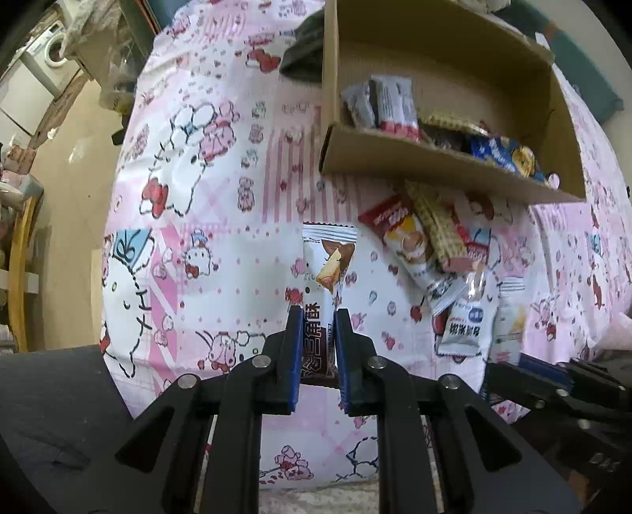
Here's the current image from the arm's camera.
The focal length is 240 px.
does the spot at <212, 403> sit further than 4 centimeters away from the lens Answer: Yes
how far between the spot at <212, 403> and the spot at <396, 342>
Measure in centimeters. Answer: ~15.0 centimeters
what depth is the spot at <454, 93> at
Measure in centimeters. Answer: ~20.8 centimeters
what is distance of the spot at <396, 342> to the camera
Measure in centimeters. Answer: ~17.4 centimeters
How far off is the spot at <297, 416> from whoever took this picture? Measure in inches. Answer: ~6.0 inches
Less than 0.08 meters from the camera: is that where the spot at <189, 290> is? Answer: No
